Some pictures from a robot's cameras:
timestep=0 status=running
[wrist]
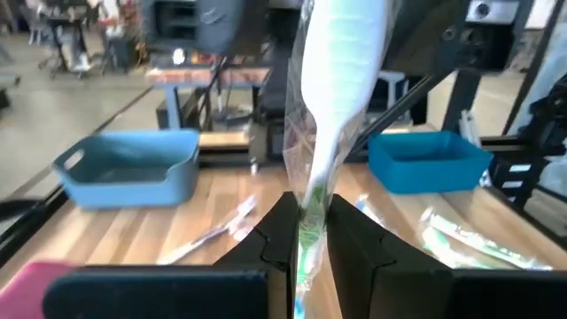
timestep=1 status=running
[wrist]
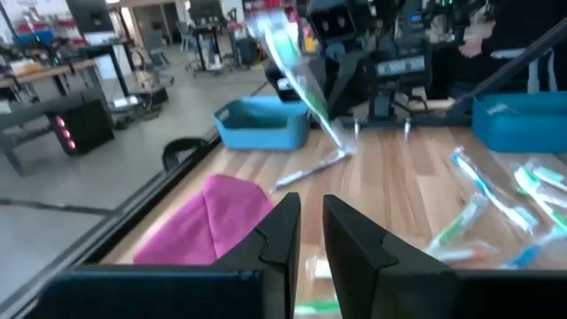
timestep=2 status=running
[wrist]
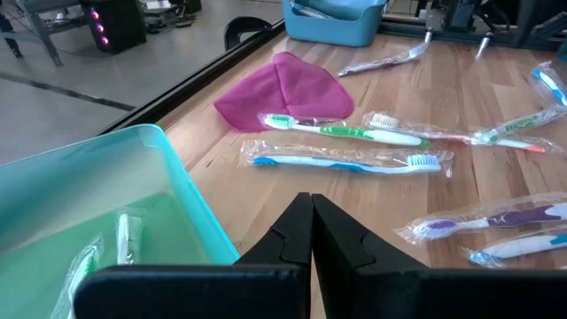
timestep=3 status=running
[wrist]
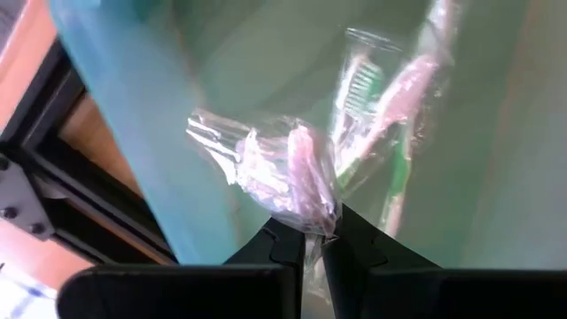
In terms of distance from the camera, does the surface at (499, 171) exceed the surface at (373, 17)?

yep

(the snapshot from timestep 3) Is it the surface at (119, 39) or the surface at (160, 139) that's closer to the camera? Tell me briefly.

That would be the surface at (119, 39).

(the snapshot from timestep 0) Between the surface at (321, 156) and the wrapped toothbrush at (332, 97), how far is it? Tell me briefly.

It's about 0.018 meters.

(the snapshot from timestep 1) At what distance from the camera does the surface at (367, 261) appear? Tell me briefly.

0.064 meters or so.

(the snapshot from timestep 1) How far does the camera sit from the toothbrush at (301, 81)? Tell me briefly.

0.233 meters.

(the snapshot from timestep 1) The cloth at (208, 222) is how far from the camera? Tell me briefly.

Roughly 0.400 meters.

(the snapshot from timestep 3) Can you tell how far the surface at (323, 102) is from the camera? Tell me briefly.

About 0.161 meters from the camera.

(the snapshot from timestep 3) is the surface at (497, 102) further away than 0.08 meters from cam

yep

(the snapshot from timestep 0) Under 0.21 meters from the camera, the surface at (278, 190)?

nope

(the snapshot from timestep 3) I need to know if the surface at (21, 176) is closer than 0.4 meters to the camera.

yep

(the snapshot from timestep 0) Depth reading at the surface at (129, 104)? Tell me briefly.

I'd estimate 3.777 meters.

